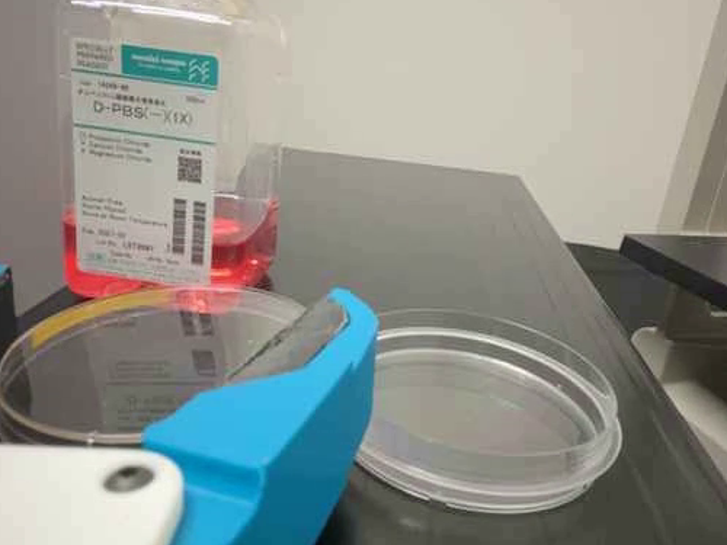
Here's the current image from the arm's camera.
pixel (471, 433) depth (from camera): 7.9 inches
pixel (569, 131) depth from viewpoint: 39.7 inches
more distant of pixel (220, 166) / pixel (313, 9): pixel (313, 9)
